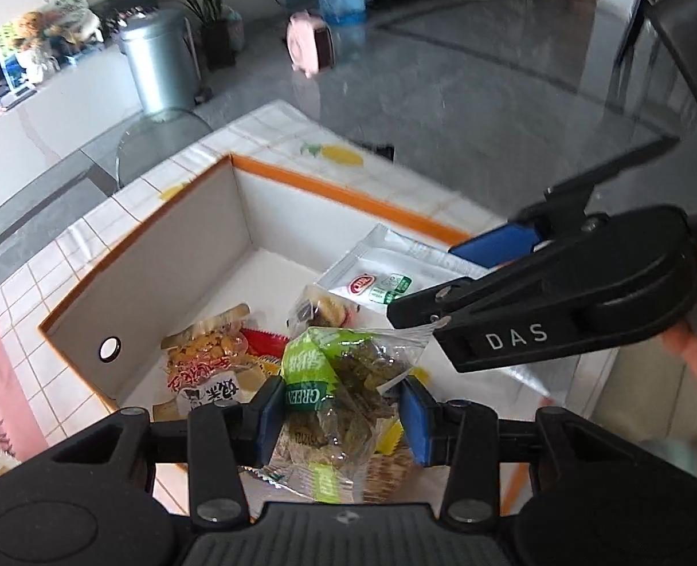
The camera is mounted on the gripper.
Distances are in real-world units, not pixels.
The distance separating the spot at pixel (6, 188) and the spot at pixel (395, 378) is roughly 1722 millimeters.
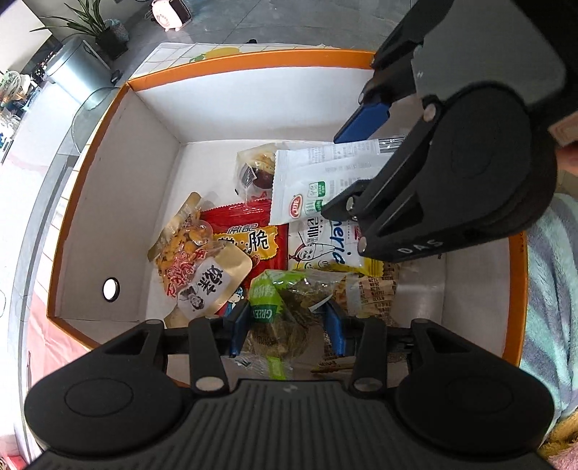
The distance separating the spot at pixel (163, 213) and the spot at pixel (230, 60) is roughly 158 millimeters.
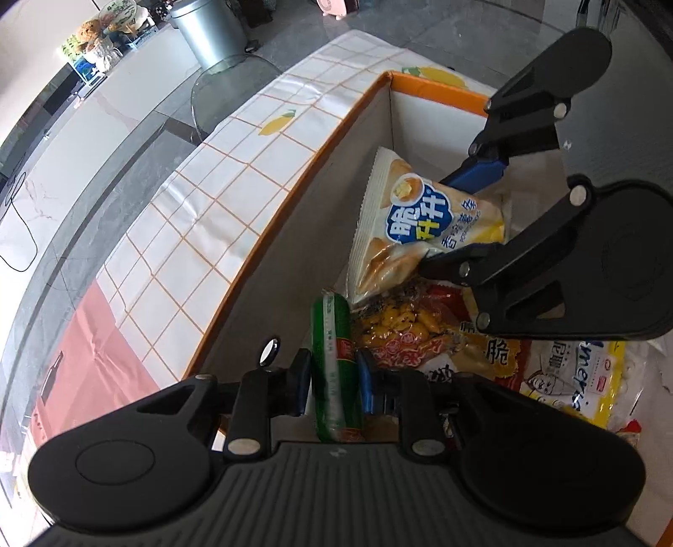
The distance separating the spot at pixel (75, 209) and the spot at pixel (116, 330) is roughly 1291 millimeters.
